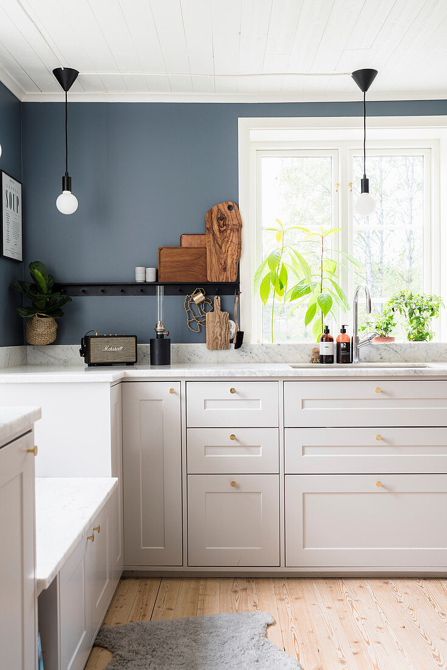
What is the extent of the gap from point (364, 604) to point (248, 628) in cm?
53

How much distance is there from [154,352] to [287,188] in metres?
1.32

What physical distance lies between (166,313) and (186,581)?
136 cm

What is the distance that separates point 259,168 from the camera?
303cm

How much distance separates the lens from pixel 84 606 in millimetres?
1623

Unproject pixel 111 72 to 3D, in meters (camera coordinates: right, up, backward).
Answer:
(-0.56, 1.32, -2.54)

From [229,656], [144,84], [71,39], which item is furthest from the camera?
[144,84]

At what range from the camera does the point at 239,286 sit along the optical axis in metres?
2.79

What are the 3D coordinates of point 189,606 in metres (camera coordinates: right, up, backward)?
(-0.14, -1.12, -2.06)

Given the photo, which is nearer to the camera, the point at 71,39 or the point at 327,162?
the point at 71,39

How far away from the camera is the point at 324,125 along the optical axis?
2.80 m

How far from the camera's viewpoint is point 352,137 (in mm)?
2953

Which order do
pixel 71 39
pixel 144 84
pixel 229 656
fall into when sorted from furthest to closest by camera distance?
pixel 144 84 → pixel 71 39 → pixel 229 656

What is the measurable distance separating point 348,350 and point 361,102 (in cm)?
139

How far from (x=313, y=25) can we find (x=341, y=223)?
1.13 meters

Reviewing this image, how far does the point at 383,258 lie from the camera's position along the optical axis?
3053 mm

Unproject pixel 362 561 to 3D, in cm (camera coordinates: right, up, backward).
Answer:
(63, -103, -228)

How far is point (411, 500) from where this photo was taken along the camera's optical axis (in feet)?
7.45

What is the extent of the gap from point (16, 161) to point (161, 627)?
2373 mm

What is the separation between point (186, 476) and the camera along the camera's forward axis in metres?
2.30

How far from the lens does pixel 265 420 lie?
2.29 meters

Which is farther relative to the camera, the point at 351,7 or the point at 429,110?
the point at 429,110

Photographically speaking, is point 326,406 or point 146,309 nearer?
point 326,406
